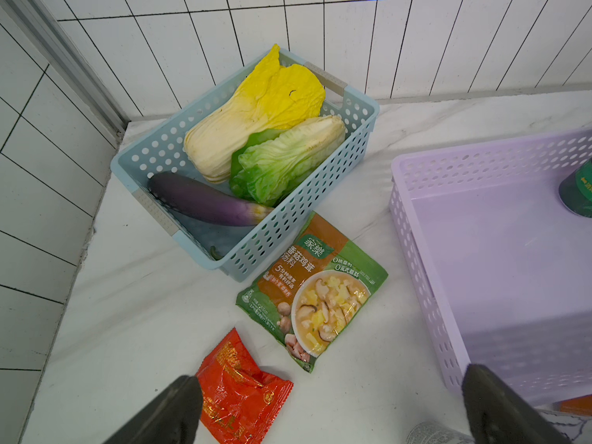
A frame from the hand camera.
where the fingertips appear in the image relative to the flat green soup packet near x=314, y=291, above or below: below
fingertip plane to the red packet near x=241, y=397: 106 mm
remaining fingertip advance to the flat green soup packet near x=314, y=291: 194 mm
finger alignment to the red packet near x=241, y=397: 77 mm to the left, then 171 mm down
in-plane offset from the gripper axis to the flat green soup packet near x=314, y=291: 3 mm to the left, then 114 mm down
